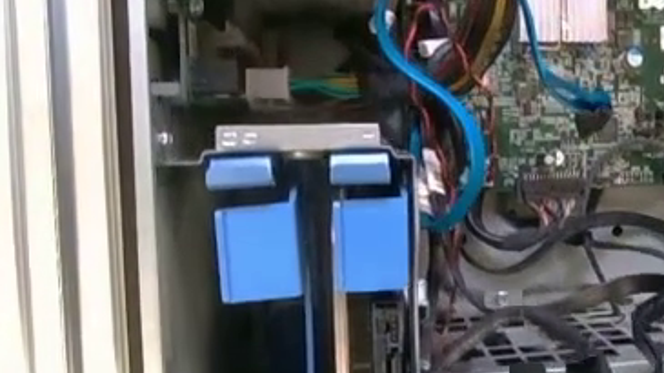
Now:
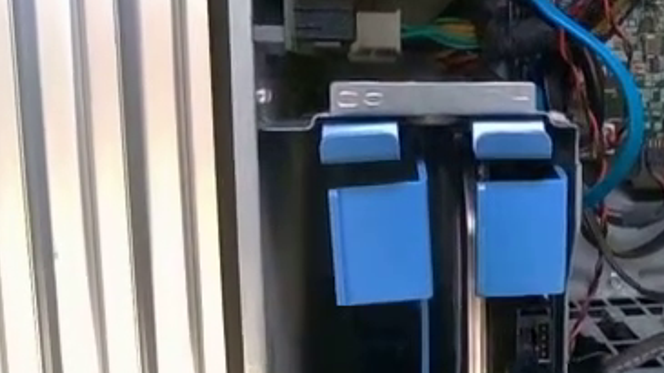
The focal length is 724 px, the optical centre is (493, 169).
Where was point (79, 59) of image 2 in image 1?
[13, 109]
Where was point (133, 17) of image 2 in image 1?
[64, 72]
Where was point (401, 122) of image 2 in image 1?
[274, 157]
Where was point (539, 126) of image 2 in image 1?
[383, 157]
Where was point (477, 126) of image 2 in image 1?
[334, 158]
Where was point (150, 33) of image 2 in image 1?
[79, 86]
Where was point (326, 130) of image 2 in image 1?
[212, 163]
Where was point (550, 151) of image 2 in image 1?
[389, 176]
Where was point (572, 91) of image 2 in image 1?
[439, 132]
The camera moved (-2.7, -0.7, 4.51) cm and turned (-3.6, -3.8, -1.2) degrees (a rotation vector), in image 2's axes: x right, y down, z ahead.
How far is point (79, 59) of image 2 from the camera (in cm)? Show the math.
Match in image 1: (13, 109)
Lens distortion: too large to triangulate
Estimated depth ~ 28.8 cm
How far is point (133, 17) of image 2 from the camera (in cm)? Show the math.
Match in image 1: (64, 72)
Lens distortion: small
Without the rotation = (64, 72) rotated by (3.6, 3.8, 1.2) degrees = (125, 21)
Parallax in x = 125 - 133 = -8 px, too small to triangulate
Estimated depth ~ 29.0 cm
